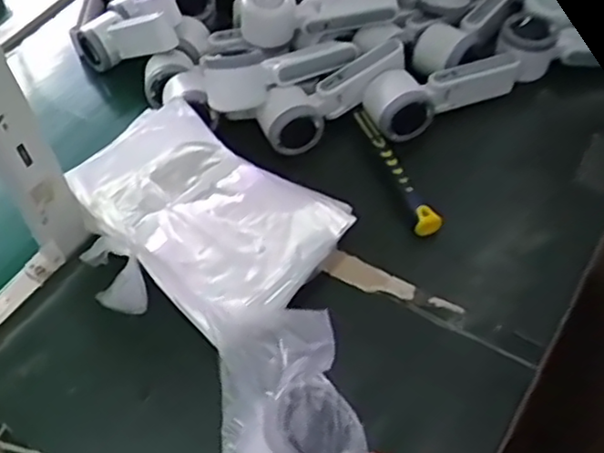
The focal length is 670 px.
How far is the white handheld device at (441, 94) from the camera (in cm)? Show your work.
Opposite edges: (371, 119), (510, 53)
Physical size ≈ 16.2 cm
Size in the image = √((510 - 371)² + (119 - 53)²) = 154 px
Distance from the camera = focal length × physical size / size in the image = 670 × 16.2 / 154 = 70.5 cm
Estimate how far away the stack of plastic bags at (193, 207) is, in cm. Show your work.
Opposite edges: (73, 168), (287, 305)
Physical size ≈ 23.4 cm
Size in the image = √((287 - 73)² + (305 - 168)²) = 254 px
Distance from the camera = focal length × physical size / size in the image = 670 × 23.4 / 254 = 61.7 cm
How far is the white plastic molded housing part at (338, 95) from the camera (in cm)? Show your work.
Opposite edges: (260, 127), (404, 67)
Physical size ≈ 16.0 cm
Size in the image = √((404 - 260)² + (127 - 67)²) = 156 px
Distance from the camera = focal length × physical size / size in the image = 670 × 16.0 / 156 = 68.7 cm
